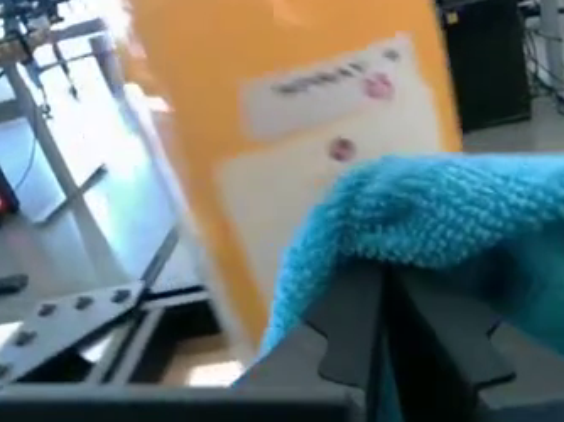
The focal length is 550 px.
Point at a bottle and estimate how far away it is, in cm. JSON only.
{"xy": [303, 97], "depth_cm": 11.5}
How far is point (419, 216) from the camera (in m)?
0.10
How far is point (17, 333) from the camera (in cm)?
26.7
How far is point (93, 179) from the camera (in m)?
3.02
